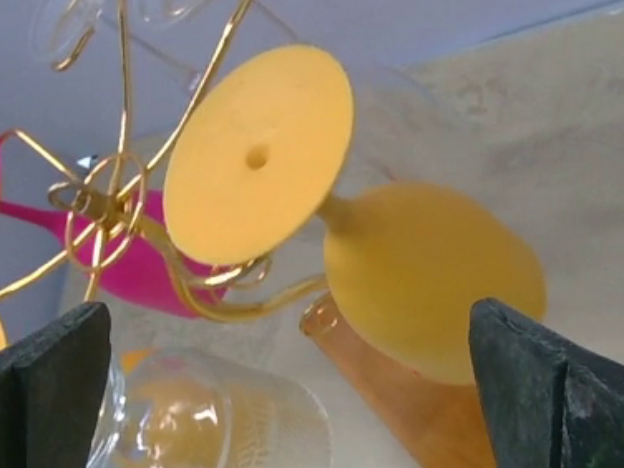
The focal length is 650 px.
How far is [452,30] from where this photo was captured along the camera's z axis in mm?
604

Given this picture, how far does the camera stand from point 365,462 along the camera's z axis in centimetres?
52.3

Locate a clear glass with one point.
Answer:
(209,437)

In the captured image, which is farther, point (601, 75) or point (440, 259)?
point (601, 75)

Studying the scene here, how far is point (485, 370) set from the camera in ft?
0.508

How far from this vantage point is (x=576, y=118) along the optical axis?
20.09 inches

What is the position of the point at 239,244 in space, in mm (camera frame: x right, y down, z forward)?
(-21, 3, 186)

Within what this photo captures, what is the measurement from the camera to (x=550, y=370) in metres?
0.114

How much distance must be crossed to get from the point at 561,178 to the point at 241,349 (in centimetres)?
33.7

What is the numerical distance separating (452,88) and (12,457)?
0.546m

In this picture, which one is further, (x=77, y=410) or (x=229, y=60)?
(x=229, y=60)

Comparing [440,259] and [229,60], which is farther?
[229,60]

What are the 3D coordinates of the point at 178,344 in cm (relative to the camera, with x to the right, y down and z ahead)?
(-14.6, 12.0, 70.4)

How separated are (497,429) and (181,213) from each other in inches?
4.48

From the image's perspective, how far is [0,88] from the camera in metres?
0.796

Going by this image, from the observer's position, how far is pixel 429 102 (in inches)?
23.76

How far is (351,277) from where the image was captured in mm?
248

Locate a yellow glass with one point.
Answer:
[425,274]
